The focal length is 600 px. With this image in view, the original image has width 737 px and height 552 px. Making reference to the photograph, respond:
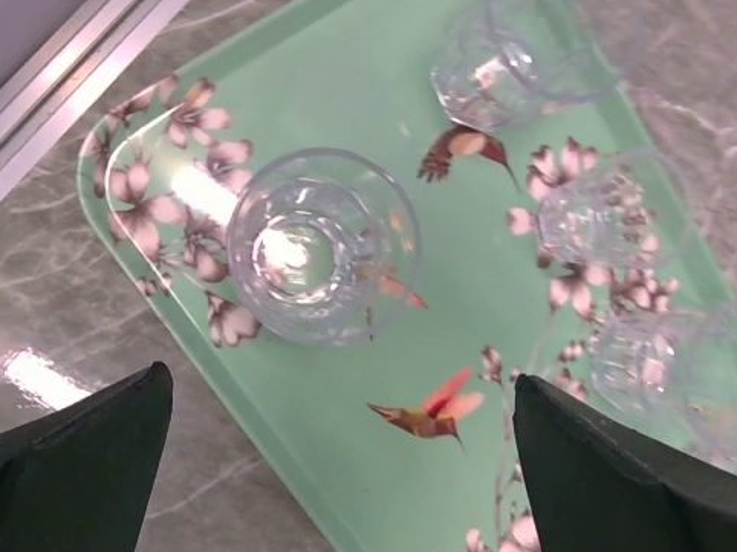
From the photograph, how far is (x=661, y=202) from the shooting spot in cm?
40.1

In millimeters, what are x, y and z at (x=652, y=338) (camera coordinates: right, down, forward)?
(190, 42, 400)

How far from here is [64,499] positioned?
0.10m

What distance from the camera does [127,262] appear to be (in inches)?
12.07

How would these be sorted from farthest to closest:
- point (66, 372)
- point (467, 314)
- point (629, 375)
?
1. point (629, 375)
2. point (467, 314)
3. point (66, 372)

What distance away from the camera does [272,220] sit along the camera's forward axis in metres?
0.34

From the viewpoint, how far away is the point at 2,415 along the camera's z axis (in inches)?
11.86

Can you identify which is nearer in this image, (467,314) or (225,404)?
(225,404)

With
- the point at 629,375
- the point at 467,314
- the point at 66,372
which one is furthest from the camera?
the point at 629,375

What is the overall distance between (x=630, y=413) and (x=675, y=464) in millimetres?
341

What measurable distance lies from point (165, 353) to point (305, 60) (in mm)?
181

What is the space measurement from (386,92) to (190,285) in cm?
15.8

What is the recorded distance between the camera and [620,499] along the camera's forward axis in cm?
8.6

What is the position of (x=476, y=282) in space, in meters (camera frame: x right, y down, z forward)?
(0.066, 0.004, 0.368)

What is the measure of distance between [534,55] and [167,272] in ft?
0.85

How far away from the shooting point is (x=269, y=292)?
13.18 inches

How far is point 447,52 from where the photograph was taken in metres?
0.36

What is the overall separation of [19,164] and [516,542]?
36.2cm

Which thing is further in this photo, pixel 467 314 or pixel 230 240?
pixel 467 314

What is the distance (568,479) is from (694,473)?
2.7 cm

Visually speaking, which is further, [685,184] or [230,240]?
[685,184]

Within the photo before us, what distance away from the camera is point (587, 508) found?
0.10m

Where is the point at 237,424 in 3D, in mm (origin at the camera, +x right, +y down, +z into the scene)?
(-74, 84, 333)
